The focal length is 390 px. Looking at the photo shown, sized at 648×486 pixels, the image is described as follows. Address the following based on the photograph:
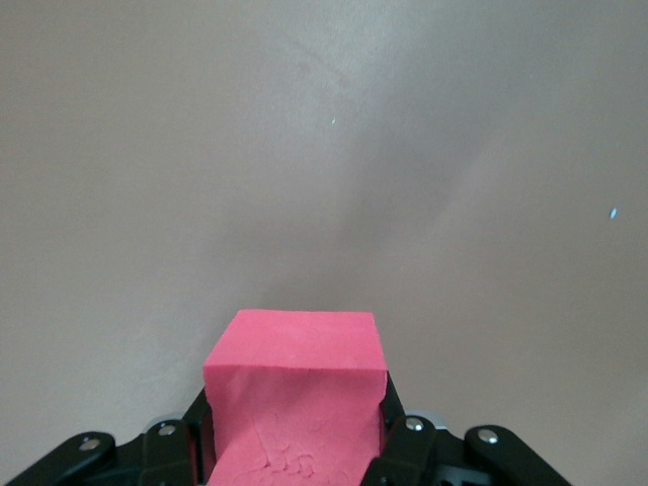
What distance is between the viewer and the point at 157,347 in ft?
1.087

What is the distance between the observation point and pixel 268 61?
0.968ft

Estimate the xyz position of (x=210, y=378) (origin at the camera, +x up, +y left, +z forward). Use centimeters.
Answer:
(-4.3, 3.7, 12.6)

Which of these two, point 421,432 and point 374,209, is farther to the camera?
point 374,209

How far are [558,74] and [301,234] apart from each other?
239 mm

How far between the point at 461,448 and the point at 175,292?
270mm

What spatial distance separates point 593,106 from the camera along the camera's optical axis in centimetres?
31.0

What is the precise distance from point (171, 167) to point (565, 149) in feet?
1.037

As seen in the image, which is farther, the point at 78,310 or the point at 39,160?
the point at 78,310

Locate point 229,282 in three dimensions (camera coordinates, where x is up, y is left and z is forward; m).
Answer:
(-0.032, 0.080, 0.324)

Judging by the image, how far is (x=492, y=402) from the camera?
0.354 metres

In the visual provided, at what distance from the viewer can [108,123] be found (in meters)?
0.298

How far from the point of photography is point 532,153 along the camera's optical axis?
0.315 meters

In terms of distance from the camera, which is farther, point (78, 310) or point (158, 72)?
point (78, 310)

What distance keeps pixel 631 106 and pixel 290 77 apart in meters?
0.273

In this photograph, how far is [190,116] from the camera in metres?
0.300

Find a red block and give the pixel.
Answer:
(295, 366)

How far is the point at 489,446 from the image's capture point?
0.101 metres
